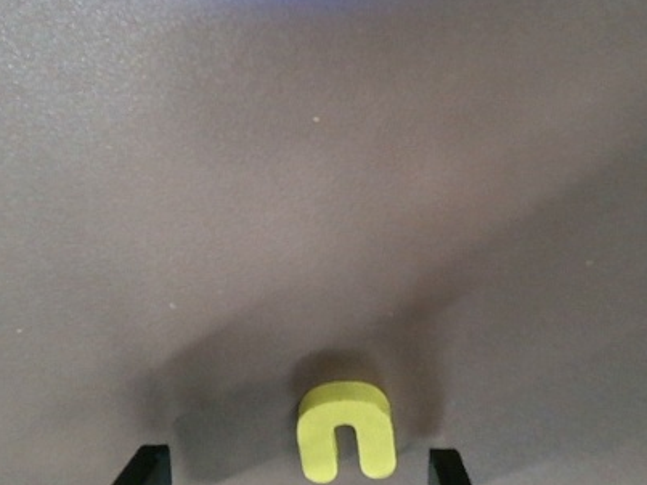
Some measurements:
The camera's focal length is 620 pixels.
So how much further back is the spot at 217,259 than the spot at 626,44, then? Tell me briefly.
The spot at 217,259 is farther from the camera than the spot at 626,44 by 0.021 meters.

